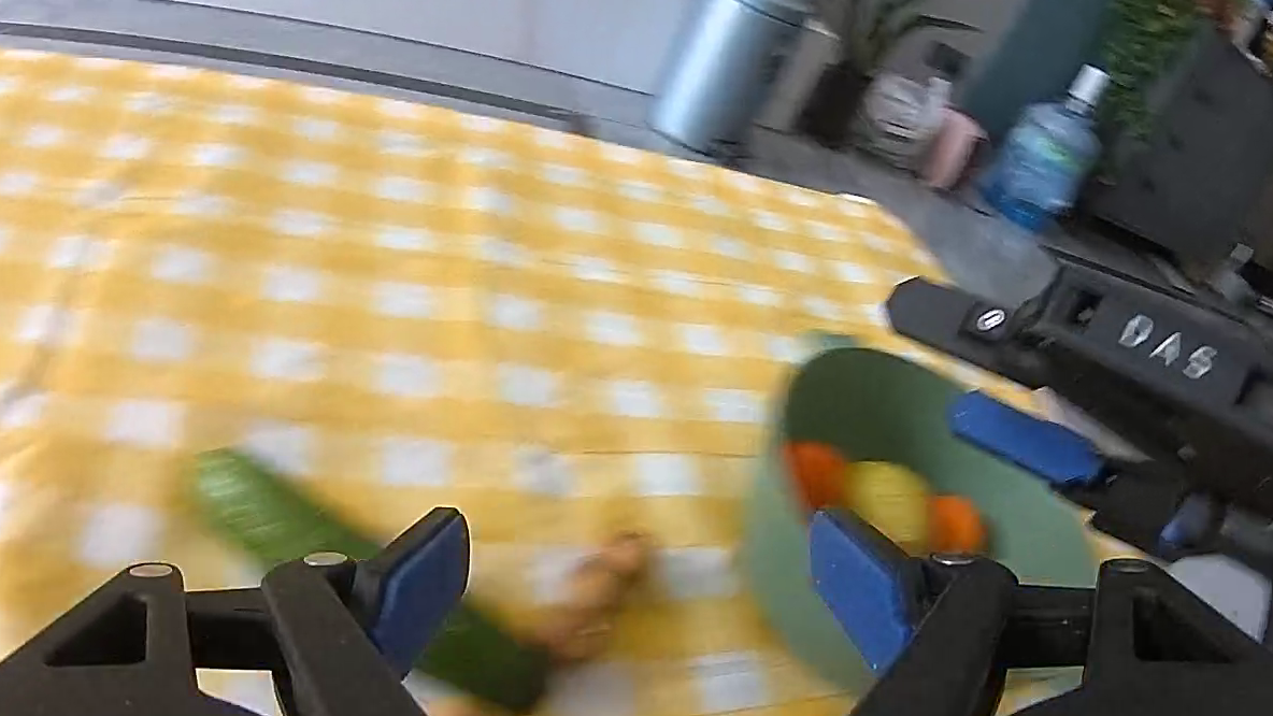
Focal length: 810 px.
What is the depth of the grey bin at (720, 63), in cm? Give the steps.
Actual size ≈ 23.0 cm
Opposite edges: (678, 36), (775, 81)
Size in pixels = sqrt((775 - 678)^2 + (81 - 36)^2) = 107 px
Distance = focal length * actual size / size in pixels = 810 * 23.0 / 107 = 174.1 cm
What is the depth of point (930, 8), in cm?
215.8
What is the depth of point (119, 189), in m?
0.38
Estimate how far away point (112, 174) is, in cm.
38.4
